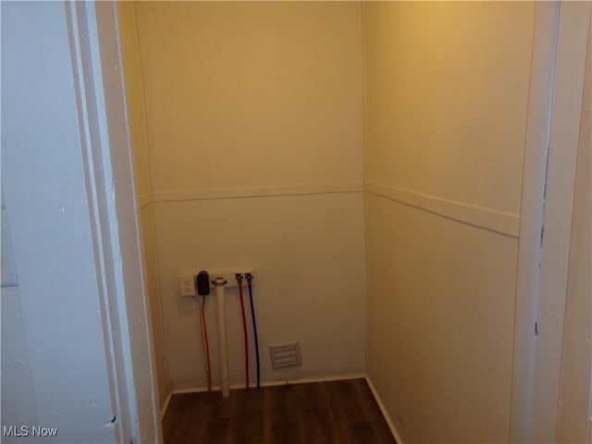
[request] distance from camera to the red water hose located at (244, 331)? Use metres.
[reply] Roughly 2.88 m from the viewpoint.
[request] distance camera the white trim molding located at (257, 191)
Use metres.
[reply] Somewhere near 2.77 m.
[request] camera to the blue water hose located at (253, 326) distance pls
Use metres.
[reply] It's 2.88 m away.
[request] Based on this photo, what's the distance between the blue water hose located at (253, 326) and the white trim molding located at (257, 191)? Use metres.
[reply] About 0.79 m apart.
